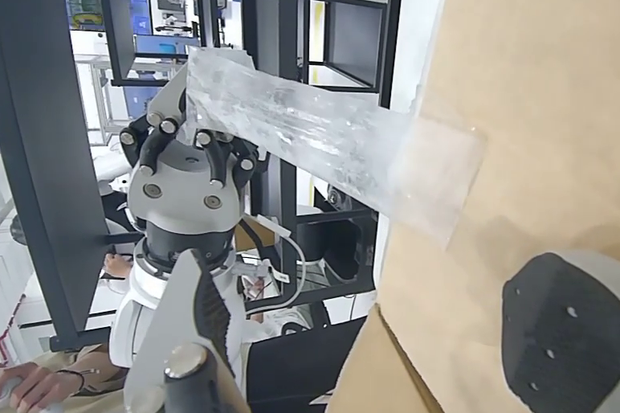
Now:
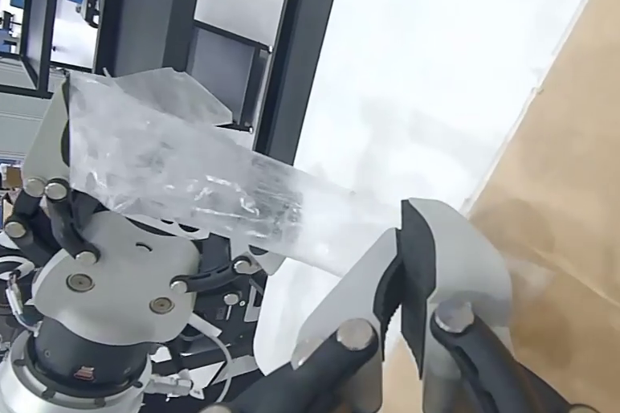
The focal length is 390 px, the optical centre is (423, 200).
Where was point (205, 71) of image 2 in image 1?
[345, 44]
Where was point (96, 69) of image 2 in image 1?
[246, 49]
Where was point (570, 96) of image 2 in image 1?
out of view
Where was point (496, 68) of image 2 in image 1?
out of view
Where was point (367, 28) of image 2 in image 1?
out of view
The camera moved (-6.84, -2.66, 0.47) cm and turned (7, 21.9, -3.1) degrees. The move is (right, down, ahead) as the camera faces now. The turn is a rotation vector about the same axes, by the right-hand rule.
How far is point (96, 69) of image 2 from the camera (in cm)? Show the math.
Same point in image 1: (246, 49)
Lens distortion: too large to triangulate
Depth by eye ~ 58.5 cm
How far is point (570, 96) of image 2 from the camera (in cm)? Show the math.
Same point in image 1: out of view, so can't triangulate
Depth by eye ~ 11.3 cm
